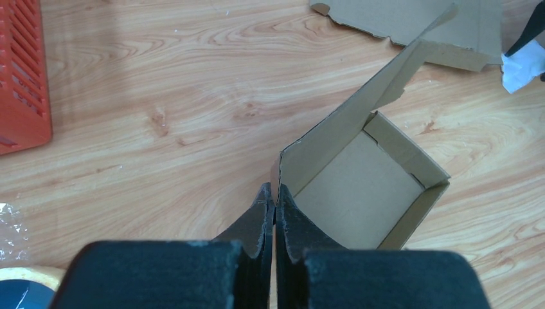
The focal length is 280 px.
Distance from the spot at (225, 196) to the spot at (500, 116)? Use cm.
31.8 centimetres.
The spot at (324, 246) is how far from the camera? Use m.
0.073 metres.
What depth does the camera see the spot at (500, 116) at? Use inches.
12.4 inches.
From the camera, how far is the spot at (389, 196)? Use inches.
9.5 inches.
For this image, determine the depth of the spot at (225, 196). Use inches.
10.0 inches.
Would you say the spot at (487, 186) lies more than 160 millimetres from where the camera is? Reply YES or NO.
YES.
